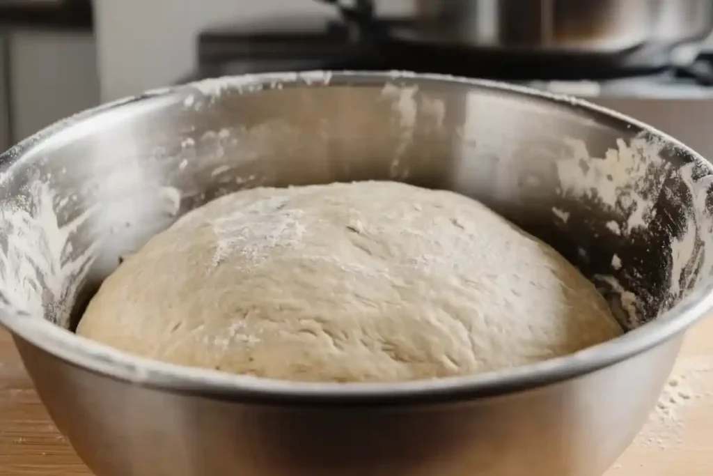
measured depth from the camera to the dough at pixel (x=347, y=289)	43.3 cm.
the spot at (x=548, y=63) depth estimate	61.6 cm.
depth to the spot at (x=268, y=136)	54.1 cm.
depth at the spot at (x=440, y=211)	49.0 cm.
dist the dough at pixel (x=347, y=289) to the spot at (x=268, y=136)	13.4 cm.
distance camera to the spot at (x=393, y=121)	54.3 cm.
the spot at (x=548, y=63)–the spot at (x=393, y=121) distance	12.1 cm.
